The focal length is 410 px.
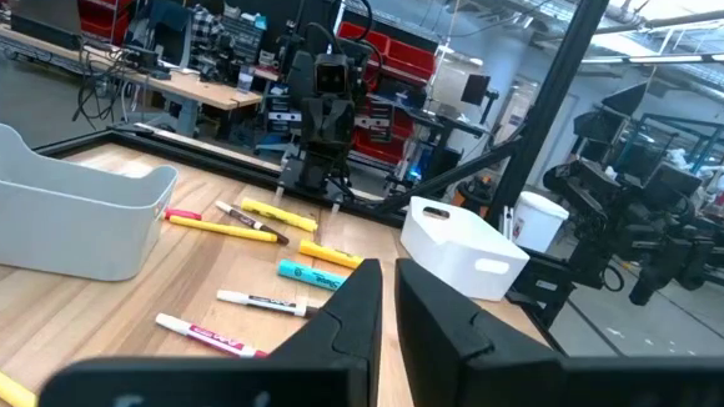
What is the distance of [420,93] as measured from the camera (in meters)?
4.109

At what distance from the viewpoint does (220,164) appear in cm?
74.8

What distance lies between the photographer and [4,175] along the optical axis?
1.413 ft

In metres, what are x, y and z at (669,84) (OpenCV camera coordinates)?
(3.057, -1.184, 4.057)

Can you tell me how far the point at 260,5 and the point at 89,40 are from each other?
6.187 ft

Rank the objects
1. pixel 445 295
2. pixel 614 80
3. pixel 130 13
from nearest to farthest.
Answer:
pixel 445 295 < pixel 130 13 < pixel 614 80

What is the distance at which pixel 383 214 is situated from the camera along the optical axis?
0.785m

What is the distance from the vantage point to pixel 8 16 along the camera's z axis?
187.2 cm

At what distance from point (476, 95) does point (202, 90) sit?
260.2 cm

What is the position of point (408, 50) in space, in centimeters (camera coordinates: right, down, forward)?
(43.1, -141.2, 376.1)

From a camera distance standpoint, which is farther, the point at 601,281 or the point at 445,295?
the point at 601,281

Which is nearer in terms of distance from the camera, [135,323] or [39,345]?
[39,345]

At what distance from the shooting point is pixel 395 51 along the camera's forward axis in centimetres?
376.0

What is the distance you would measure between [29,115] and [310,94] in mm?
2922

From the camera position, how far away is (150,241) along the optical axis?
40.8 centimetres

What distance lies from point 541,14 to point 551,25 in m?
0.158

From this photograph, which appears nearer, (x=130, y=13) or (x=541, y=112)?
(x=541, y=112)

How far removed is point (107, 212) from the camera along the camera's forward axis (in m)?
0.348

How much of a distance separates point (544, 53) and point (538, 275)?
13.704 feet

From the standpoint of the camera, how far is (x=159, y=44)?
337.0cm

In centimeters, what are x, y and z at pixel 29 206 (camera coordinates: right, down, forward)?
(-27.9, 0.3, 33.0)

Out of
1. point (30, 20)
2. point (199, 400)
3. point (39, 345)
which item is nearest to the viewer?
point (199, 400)

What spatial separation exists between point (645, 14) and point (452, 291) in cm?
513.7
